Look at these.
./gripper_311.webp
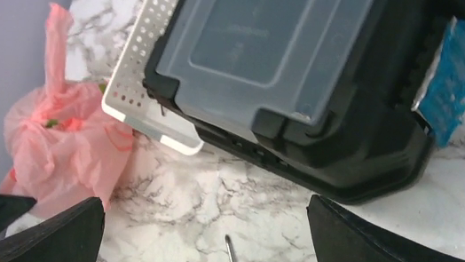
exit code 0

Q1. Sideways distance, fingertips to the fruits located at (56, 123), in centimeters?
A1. Left by 23.8 cm

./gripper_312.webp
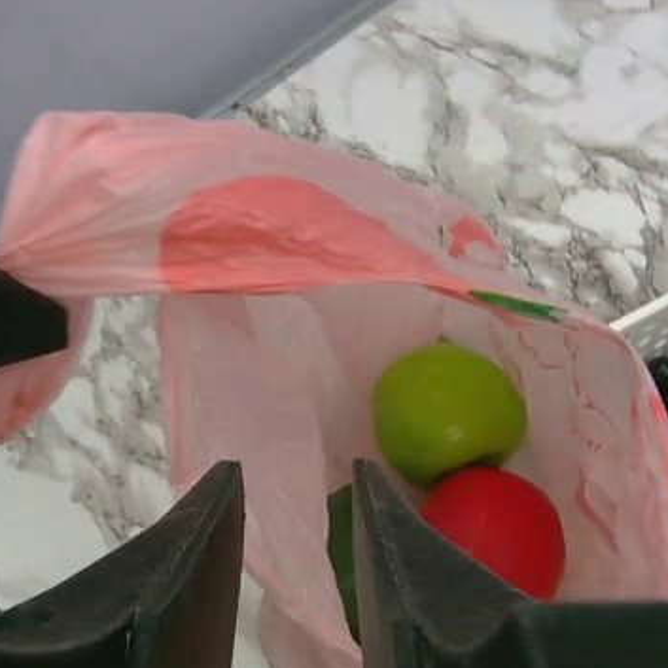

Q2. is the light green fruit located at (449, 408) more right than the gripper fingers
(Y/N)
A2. Y

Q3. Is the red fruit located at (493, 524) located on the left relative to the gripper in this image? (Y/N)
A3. N

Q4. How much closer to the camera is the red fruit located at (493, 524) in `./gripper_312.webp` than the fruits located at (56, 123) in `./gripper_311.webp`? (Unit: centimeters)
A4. 18.7 cm

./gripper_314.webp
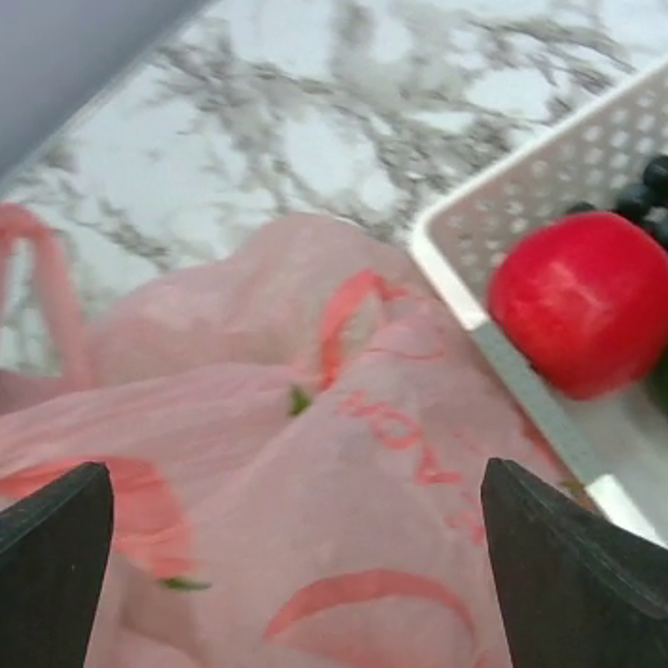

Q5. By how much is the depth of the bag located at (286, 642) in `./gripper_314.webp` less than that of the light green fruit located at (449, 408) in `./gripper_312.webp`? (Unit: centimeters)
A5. 16.6 cm

